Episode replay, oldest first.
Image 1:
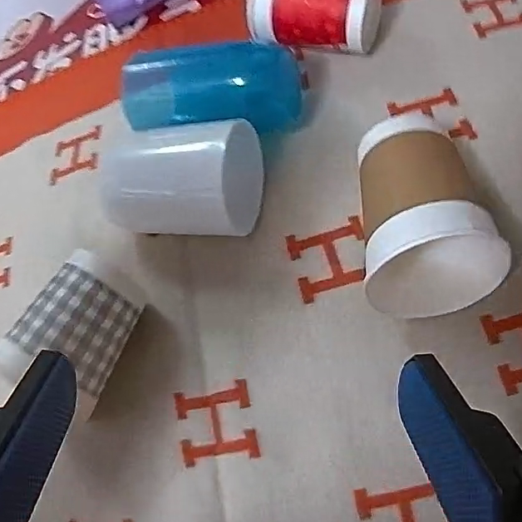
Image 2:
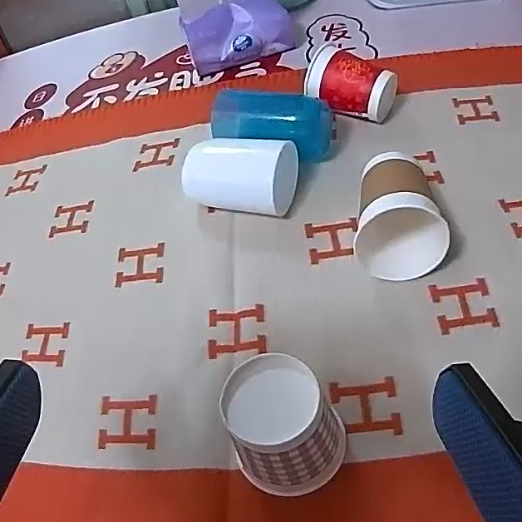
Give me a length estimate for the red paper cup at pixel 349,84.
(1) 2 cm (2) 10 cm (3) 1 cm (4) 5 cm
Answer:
(2) 10 cm
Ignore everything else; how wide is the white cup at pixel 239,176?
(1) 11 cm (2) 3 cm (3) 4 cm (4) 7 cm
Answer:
(4) 7 cm
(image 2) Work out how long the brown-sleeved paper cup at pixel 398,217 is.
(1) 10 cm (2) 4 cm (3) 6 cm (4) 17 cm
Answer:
(1) 10 cm
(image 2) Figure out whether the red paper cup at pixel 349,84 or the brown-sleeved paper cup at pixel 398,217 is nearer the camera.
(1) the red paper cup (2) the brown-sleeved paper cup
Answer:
(2) the brown-sleeved paper cup
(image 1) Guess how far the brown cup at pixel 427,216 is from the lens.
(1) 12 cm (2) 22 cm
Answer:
(2) 22 cm
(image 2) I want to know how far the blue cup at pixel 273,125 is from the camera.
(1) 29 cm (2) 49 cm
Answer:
(2) 49 cm
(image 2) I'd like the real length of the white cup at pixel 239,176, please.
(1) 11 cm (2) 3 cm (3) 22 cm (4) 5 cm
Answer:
(1) 11 cm
